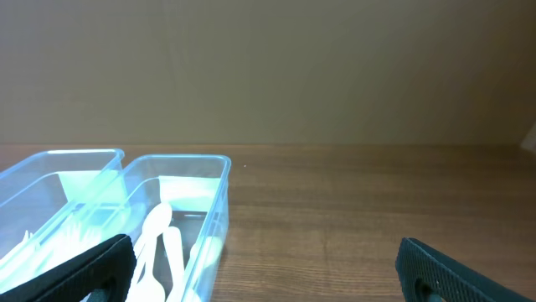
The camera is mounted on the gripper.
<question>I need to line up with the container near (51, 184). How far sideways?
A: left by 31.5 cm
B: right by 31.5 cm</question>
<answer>A</answer>
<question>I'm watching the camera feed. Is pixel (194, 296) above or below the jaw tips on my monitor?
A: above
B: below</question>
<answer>B</answer>
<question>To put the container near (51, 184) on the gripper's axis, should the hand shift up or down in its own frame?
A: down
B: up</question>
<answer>A</answer>
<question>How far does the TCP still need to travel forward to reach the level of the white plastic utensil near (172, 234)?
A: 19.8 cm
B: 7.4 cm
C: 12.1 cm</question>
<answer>A</answer>
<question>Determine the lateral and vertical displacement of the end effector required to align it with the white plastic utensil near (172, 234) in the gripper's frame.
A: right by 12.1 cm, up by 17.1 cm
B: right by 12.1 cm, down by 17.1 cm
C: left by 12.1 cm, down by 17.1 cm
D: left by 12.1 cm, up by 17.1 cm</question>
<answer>C</answer>
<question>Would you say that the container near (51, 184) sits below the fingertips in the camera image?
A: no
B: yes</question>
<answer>A</answer>
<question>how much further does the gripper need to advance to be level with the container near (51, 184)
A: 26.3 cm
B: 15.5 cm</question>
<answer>A</answer>
